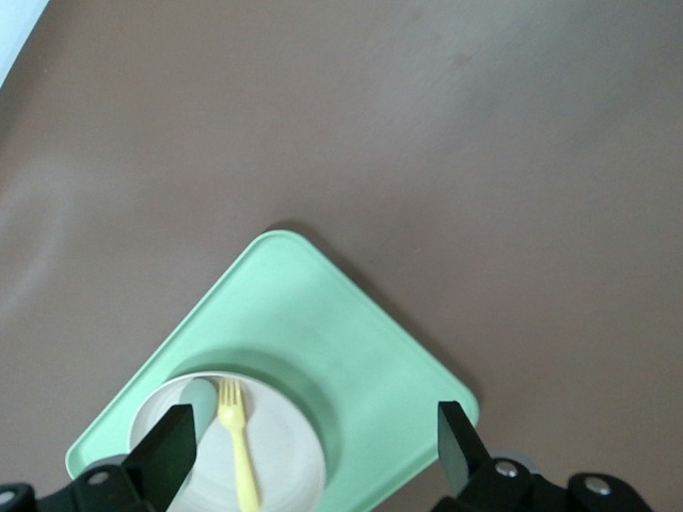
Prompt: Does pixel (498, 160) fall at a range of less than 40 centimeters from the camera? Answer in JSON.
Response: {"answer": true}

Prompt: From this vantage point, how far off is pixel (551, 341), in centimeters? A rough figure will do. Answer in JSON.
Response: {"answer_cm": 37}

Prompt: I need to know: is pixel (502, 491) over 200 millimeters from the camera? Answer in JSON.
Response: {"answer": false}

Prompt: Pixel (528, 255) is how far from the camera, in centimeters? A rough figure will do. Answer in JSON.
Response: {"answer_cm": 35}

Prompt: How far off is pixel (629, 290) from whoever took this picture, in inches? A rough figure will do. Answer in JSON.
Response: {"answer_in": 14}

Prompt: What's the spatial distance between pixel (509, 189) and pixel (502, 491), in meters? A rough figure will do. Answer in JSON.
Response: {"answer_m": 0.28}

